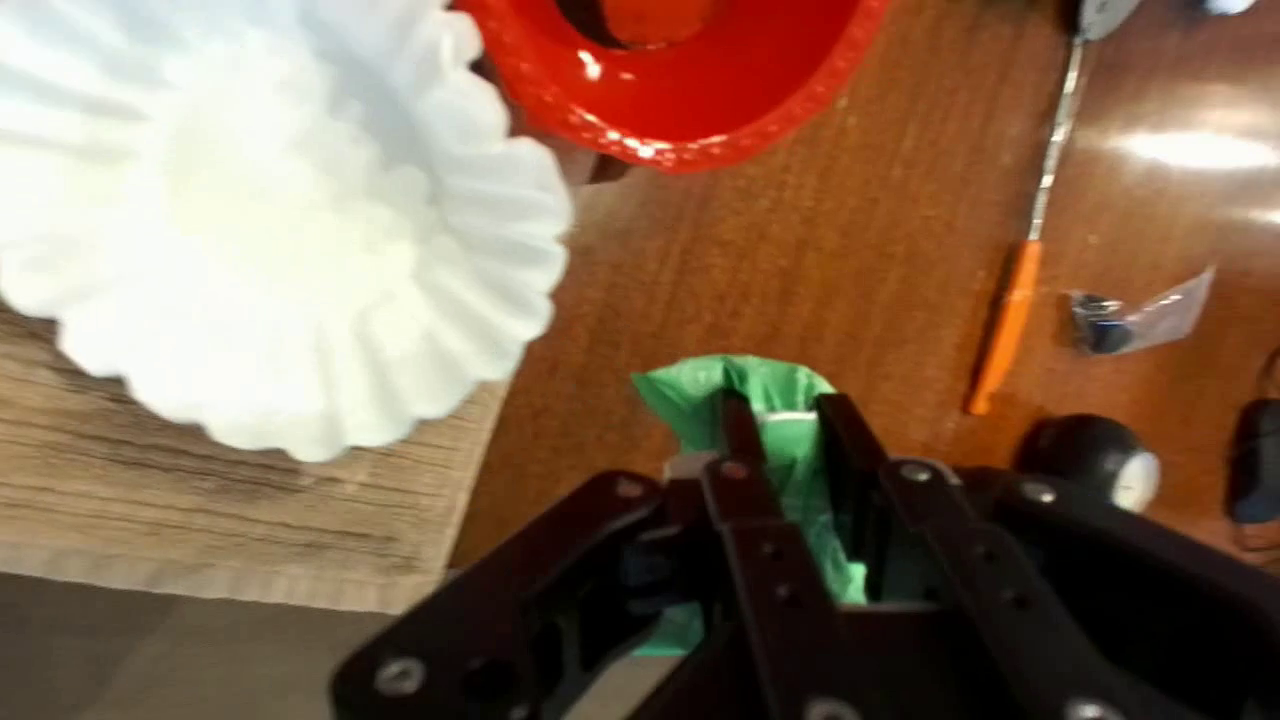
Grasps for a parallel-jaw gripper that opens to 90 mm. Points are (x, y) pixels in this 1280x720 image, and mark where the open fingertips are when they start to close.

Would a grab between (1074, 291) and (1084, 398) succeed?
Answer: No

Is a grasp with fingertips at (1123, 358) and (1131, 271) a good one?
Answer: Yes

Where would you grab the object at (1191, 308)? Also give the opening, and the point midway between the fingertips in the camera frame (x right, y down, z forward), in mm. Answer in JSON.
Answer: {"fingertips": [[1121, 278], [1123, 358]], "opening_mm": 55, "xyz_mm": [310, -28, 477]}

